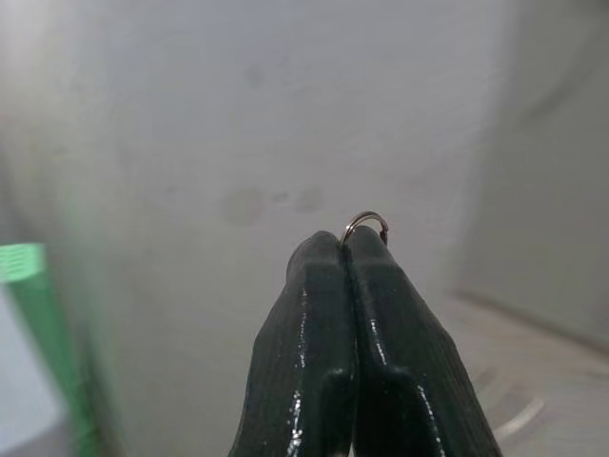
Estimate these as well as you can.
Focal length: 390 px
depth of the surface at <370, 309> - 66 mm
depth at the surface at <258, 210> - 394 mm
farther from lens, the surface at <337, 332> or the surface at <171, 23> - the surface at <171, 23>
